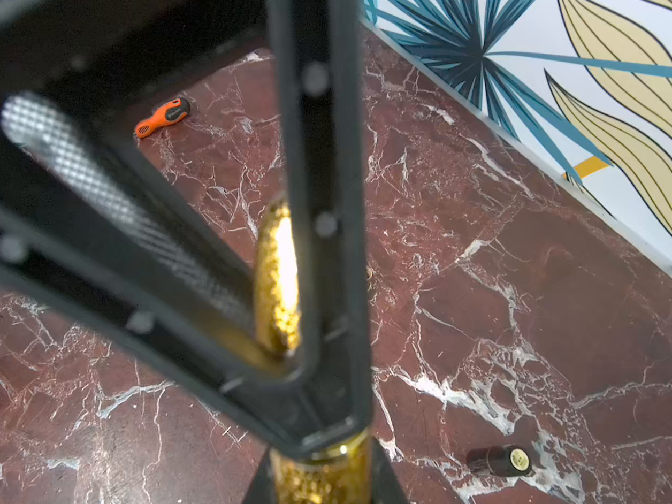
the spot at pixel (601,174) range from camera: 47.9 cm
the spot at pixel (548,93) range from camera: 48.5 cm
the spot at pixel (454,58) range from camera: 57.5 cm
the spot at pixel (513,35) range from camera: 48.7 cm
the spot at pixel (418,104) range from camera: 55.6 cm
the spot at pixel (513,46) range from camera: 49.4 cm
